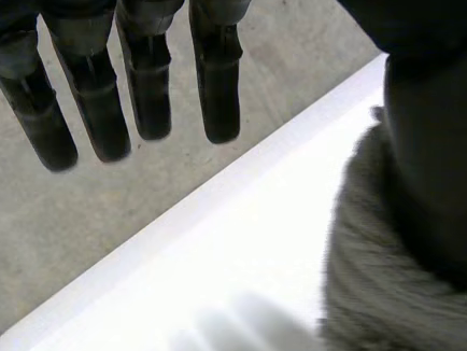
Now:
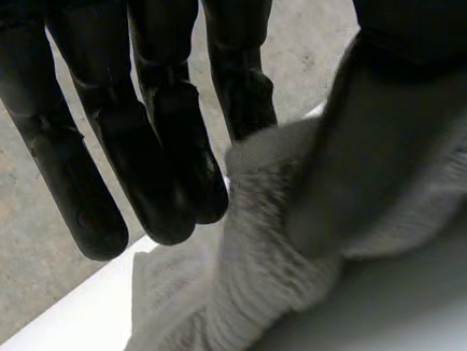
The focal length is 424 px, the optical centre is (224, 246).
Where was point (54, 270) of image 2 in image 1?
[106, 223]
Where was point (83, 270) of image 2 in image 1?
[133, 224]
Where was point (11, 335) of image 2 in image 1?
[66, 283]
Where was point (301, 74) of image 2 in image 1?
[352, 30]
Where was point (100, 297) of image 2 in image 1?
[154, 249]
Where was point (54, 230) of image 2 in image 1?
[106, 185]
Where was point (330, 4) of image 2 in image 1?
out of view
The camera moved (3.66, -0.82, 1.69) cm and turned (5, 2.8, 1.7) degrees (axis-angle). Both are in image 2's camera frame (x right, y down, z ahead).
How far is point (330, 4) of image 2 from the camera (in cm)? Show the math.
In image 1: out of view, so can't triangulate
Estimated depth ≈ 71.4 cm
